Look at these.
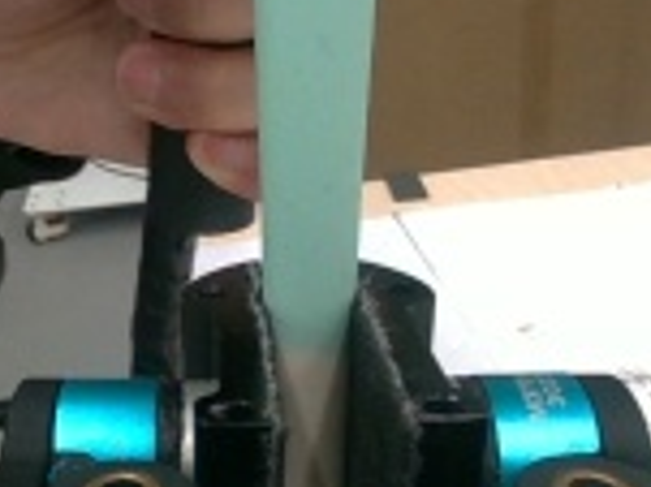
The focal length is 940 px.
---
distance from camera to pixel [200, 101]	8.3 inches
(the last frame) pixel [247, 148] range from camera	8.6 inches
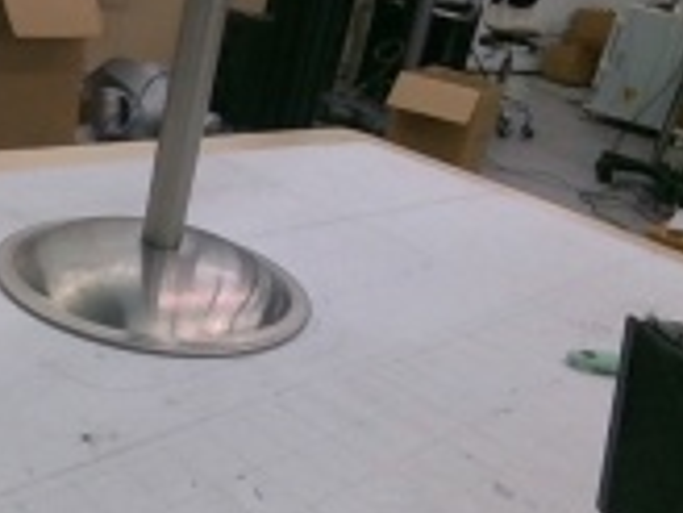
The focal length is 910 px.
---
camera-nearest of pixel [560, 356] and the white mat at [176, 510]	The white mat at [176, 510]
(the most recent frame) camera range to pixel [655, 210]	136.9 inches
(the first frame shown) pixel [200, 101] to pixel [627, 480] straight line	6.1 inches
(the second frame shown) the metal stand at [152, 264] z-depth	16.1 inches
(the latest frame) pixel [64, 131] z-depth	94.5 inches
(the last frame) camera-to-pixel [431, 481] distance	12.7 inches
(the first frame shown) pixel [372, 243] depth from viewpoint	18.9 inches
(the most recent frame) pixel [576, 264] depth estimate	23.7 inches
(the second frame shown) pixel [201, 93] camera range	15.3 inches
